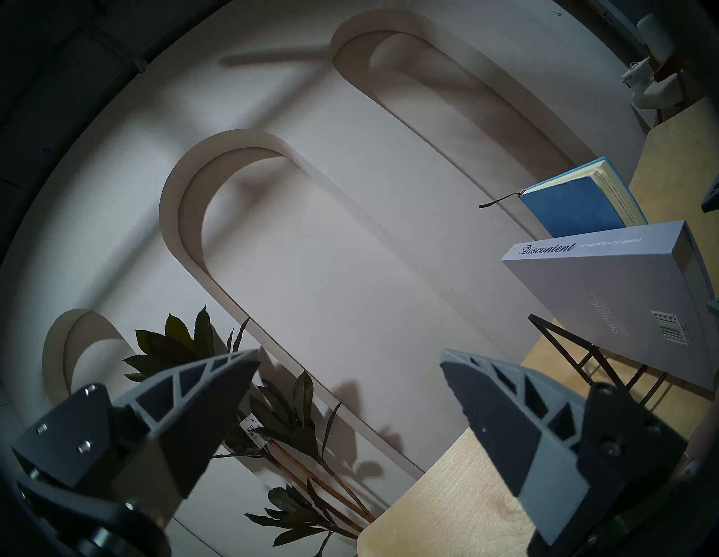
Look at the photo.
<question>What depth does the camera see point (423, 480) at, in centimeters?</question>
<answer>43.1 centimeters</answer>
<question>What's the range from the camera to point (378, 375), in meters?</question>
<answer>1.419 meters</answer>
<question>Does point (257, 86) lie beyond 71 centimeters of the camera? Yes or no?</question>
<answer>Yes</answer>
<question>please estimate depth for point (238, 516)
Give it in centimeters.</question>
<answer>128.3 centimeters</answer>
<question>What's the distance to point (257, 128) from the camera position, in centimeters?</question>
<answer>134.6 centimeters</answer>
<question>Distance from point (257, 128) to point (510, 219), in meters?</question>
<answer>1.388 meters</answer>
